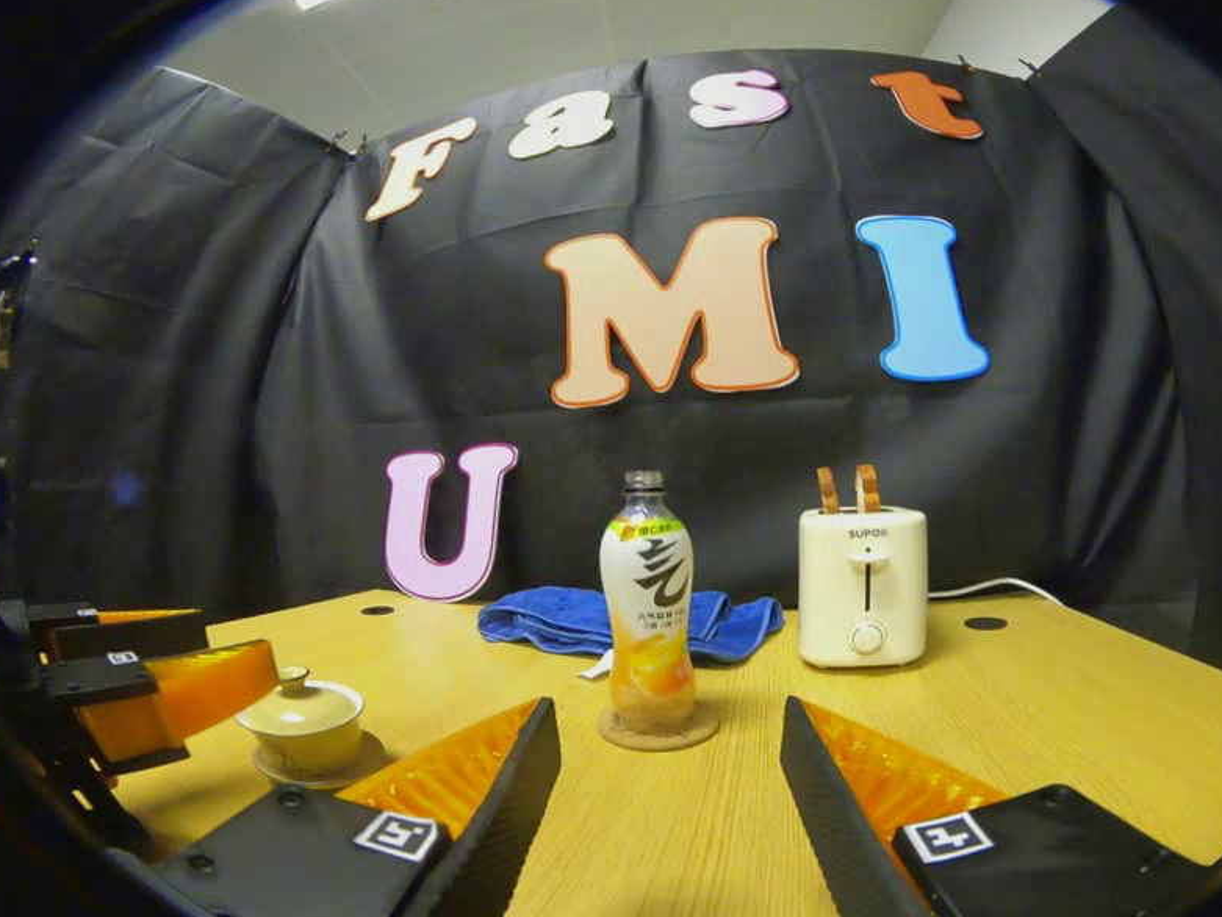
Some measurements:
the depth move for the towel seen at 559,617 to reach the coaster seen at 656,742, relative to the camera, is closer
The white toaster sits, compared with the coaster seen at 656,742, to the right in the photo.
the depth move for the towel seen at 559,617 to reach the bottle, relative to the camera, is closer
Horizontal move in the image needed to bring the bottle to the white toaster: right.
